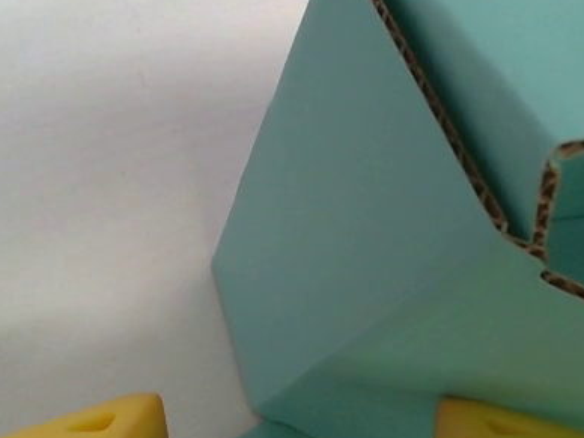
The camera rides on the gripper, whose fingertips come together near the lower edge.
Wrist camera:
Operator: Operator question: how far should I jog the arm left/right and up/down to center on the box at x=354, y=238 in mm? Answer in a sentence.
Robot: Move 5 mm to the right and 35 mm up.
